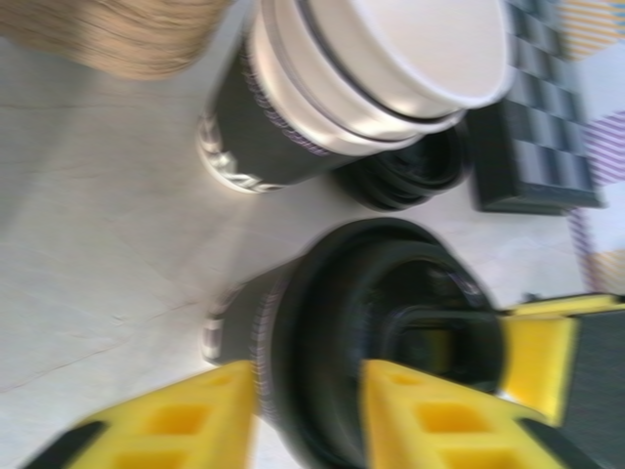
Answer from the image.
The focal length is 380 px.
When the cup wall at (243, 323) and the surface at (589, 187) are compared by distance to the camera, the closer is the cup wall at (243, 323).
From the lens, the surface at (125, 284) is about 18.9 cm away.
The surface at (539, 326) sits 12.4 cm from the camera.
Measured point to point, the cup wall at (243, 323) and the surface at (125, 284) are 7.7 cm apart.
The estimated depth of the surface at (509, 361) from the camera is 13.2 cm.
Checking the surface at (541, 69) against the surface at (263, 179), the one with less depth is the surface at (263, 179).
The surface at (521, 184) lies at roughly 33.8 cm from the camera.
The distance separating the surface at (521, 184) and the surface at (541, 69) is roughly 16.2 cm.
